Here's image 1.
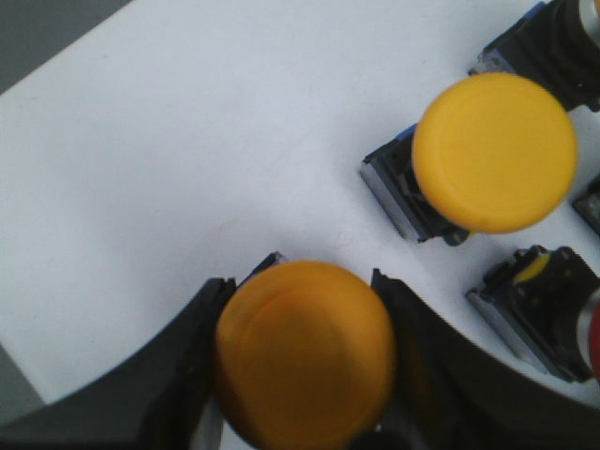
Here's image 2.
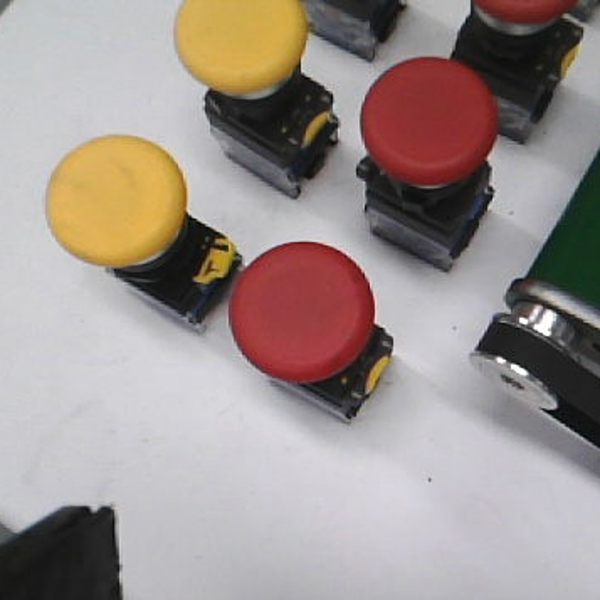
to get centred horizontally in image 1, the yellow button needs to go left.
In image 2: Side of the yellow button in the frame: left.
